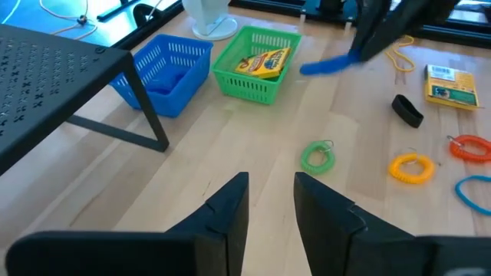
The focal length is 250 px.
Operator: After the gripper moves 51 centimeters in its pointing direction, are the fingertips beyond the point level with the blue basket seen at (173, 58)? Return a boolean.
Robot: true
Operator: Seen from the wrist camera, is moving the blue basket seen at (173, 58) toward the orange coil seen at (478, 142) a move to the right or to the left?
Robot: right
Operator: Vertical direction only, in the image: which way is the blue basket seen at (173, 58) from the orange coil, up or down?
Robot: up
